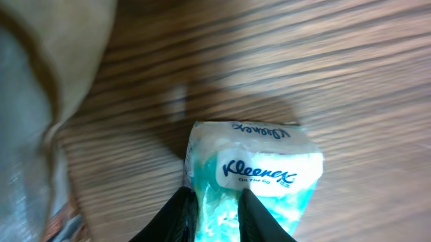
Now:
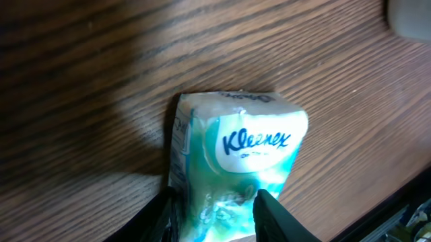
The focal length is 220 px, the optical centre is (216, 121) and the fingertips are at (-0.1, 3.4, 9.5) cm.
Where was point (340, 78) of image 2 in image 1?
[414, 130]
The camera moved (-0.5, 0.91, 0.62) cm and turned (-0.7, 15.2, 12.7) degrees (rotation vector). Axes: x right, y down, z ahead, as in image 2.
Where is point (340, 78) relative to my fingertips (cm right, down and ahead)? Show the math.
Same point in image 1: (414, 130)
Lens distortion: small
Corrected for the turn = (414, 130) rotated by (0.7, -15.2, -12.7) degrees = (325, 95)
Disparity in y = 95 - 78 = 17 px
Pixels from centre = 95 - 121 = -26 px
Depth = (focal length * move down - pixels from centre * move ahead) / disparity = (220 * 0.91 - (-26) * 0.62) / 17 = (200.2 - (-16.12)) / 17 = 216.32 / 17 = 12.7 cm
Right of the camera = (x - centre x) * depth / focal length = (340 - 216) * 12.7 / 220 = 7.2 cm
Down from the camera = (y - centre y) * depth / focal length = (78 - 121) * 12.7 / 220 = -2.5 cm
From the fingertips = (right, down, depth) - fingertips = (7.2, -2.5, 12.7) - (-0.1, 3.4, 9.5) = (7.3, -5.9, 3.2) cm
Between the fingers? no
